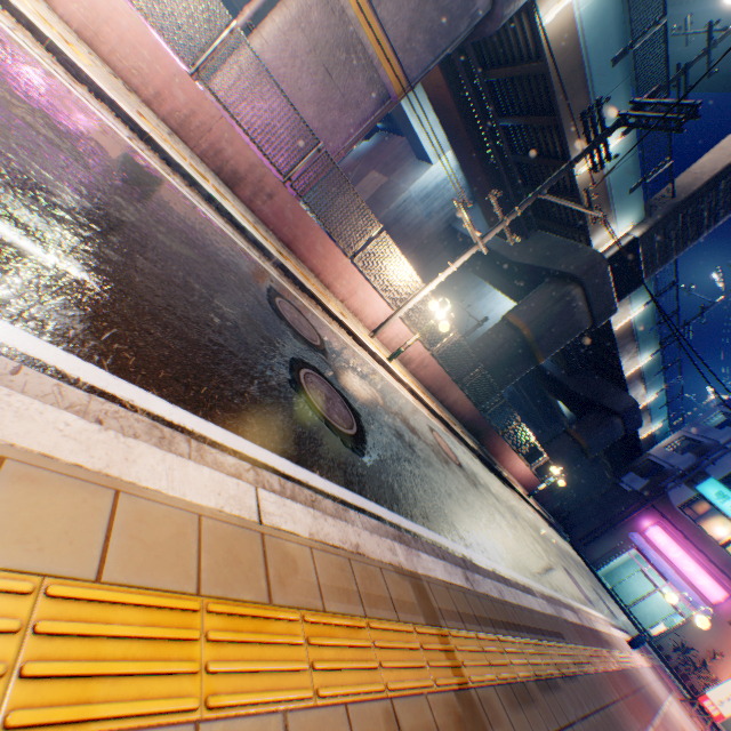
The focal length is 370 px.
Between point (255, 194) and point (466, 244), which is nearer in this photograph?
point (255, 194)

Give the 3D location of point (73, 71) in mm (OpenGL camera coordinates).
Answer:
(-4067, 4099, -5094)

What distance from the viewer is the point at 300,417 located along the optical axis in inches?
141

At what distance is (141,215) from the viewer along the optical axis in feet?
12.5

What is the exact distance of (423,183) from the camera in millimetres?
20906

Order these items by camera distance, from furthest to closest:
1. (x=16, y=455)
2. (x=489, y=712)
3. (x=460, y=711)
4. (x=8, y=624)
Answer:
(x=489, y=712) → (x=460, y=711) → (x=16, y=455) → (x=8, y=624)

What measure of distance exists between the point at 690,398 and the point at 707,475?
13599 mm

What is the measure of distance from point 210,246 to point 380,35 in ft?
25.4

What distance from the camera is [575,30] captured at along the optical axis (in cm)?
1080

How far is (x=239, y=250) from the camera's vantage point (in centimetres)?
620

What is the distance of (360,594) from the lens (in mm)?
2053

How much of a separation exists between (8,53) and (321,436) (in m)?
5.28

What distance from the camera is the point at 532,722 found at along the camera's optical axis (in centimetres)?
267

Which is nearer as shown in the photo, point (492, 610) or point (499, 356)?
point (492, 610)

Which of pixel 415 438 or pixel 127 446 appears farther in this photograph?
pixel 415 438

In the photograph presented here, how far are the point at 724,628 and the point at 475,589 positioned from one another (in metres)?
28.6

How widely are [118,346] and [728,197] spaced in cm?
2332

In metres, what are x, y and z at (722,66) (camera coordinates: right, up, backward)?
(19.68, 16.47, -20.16)

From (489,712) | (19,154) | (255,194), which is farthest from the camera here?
(255,194)

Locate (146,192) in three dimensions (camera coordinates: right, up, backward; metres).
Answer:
(-2.65, 2.10, -4.43)

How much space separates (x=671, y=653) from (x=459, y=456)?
75.5 ft

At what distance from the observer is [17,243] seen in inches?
81.7

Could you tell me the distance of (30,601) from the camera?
0.93 meters
